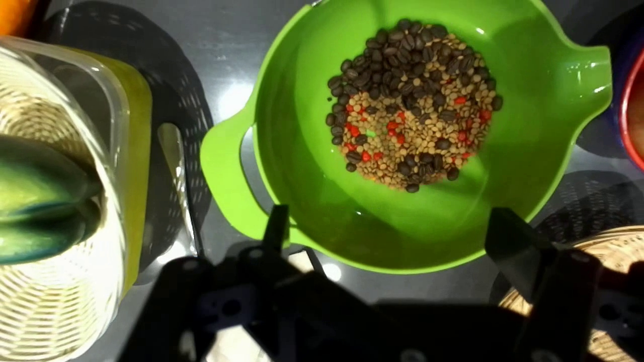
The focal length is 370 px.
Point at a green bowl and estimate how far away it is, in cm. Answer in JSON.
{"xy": [301, 120], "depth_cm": 28.3}
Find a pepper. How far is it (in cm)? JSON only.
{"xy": [43, 196], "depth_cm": 21.0}
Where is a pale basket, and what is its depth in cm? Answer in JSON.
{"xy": [55, 312], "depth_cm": 29.4}
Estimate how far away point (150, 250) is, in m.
0.356
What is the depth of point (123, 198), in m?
0.237
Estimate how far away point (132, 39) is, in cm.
29.1
